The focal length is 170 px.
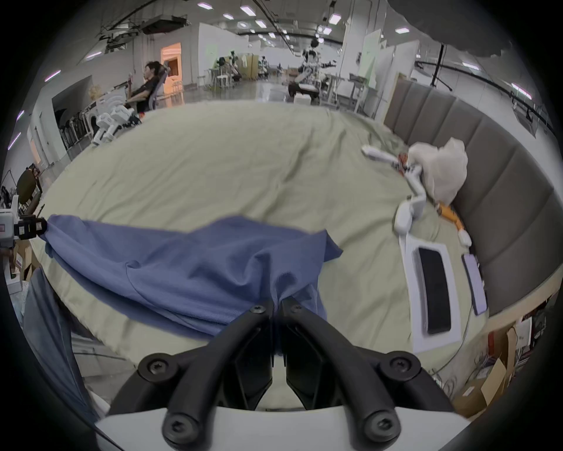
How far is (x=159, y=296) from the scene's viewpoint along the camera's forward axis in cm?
13.9

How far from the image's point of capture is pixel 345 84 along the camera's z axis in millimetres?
3358

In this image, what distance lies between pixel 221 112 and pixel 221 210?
0.621 metres

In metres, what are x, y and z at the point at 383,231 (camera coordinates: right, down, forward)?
(0.184, 0.010, 0.268)

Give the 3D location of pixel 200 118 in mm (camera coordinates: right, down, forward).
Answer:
(-344, -451, 553)

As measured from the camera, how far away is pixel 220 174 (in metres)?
0.317

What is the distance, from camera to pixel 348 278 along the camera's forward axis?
8.22 inches

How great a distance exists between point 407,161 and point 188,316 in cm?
68.6

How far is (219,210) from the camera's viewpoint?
0.855 feet

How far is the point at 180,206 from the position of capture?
10.13 inches

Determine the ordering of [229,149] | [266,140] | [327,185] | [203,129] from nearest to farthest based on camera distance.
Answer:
1. [327,185]
2. [229,149]
3. [266,140]
4. [203,129]

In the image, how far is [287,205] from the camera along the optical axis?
280 millimetres

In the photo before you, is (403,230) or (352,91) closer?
(403,230)

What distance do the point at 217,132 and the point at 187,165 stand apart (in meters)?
0.198

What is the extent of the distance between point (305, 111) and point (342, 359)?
880 millimetres

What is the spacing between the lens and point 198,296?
0.147 meters

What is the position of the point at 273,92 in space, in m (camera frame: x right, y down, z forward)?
(-0.221, -3.402, 3.374)

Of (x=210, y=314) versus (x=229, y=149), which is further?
(x=229, y=149)

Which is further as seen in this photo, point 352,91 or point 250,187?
point 352,91

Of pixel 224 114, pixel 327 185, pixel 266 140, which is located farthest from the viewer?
pixel 224 114

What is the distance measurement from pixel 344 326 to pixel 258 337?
0.492 feet

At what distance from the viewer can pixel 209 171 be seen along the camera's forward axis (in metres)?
0.322

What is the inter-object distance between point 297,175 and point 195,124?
1.641 ft
